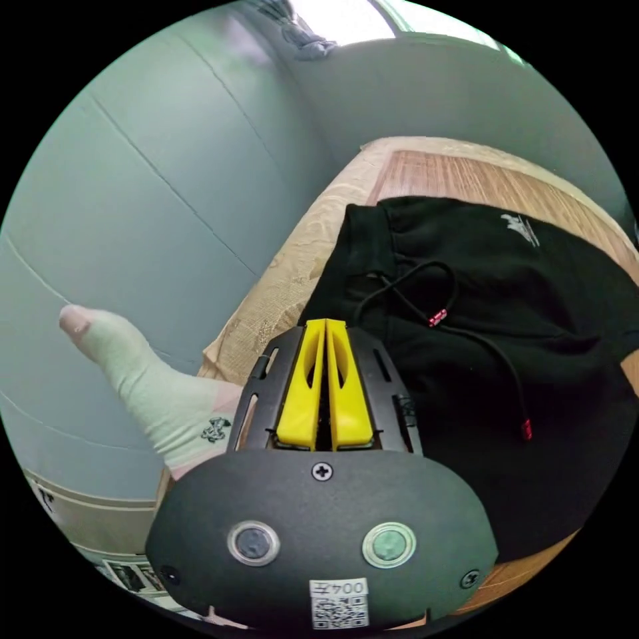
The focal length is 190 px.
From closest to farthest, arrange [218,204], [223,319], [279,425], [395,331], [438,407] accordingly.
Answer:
[279,425]
[438,407]
[395,331]
[218,204]
[223,319]

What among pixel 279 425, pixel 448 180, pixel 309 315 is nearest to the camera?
pixel 279 425

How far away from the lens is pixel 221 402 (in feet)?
0.562

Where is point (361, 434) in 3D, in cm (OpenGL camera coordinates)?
(1.5, -4.1, -6.2)

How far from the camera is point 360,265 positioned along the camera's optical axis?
0.213 metres

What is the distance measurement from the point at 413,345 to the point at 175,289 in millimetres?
932

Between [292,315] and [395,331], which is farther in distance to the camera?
[292,315]

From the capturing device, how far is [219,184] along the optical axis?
671 mm

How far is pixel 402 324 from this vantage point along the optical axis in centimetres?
17.0

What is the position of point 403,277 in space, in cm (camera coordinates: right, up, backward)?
(8.6, 5.1, -18.4)

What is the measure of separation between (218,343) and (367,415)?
279 millimetres

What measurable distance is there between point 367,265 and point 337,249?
0.203 feet

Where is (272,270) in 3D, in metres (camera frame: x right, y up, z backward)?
(-0.077, 0.085, -0.276)

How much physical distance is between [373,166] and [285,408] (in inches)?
21.25

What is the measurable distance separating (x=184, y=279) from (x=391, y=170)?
897mm

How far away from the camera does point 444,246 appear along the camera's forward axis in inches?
8.26

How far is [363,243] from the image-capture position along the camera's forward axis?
22.7 cm

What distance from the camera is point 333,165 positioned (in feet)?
4.287

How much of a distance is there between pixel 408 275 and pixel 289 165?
1.313m

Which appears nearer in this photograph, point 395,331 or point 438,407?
point 438,407

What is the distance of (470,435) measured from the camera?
0.116 metres

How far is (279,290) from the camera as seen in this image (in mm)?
255

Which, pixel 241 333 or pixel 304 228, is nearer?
pixel 241 333
